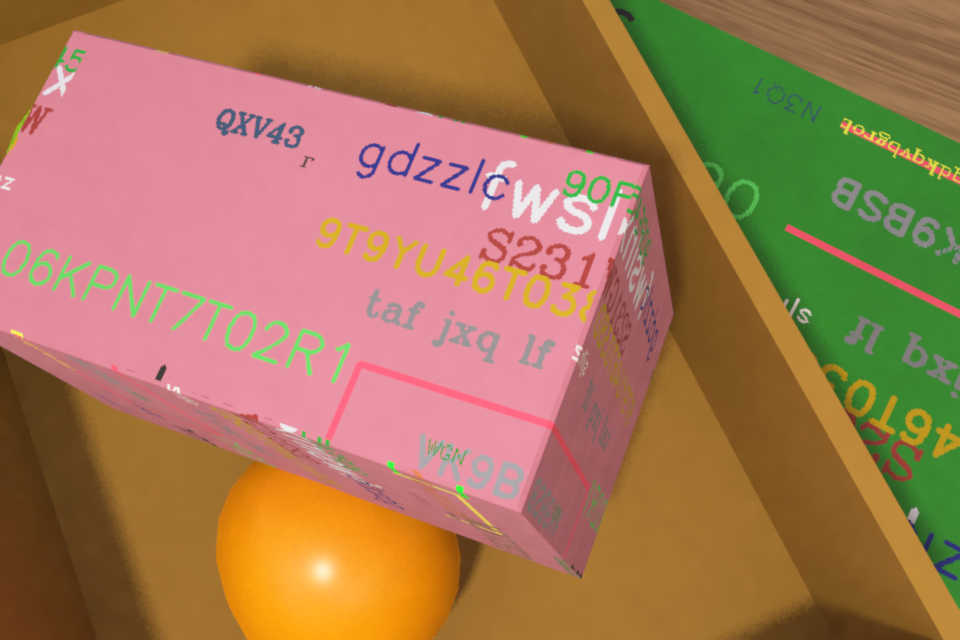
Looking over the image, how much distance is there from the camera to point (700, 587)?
12.58 inches

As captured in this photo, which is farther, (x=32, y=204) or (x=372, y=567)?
(x=372, y=567)

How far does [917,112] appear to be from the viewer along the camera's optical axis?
37.5 cm

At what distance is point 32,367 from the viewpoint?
34.2 centimetres

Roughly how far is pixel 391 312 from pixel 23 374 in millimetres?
189

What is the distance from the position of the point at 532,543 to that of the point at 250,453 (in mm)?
78

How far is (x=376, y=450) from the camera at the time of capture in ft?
0.622

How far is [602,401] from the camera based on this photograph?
21.7 centimetres

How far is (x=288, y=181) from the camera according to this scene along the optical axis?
8.36 inches

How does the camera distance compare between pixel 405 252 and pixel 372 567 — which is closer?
pixel 405 252

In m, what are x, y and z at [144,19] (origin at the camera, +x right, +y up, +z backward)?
(-0.113, 0.101, -0.382)

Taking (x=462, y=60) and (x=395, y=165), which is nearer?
(x=395, y=165)

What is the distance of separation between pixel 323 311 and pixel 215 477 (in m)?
0.146

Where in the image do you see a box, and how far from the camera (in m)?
(339, 288), 0.202 m

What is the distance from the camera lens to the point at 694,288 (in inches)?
12.10

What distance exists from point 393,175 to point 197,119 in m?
0.044

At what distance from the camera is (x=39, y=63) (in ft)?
1.236

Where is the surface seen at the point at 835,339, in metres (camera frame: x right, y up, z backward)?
(0.109, -0.006, -0.347)
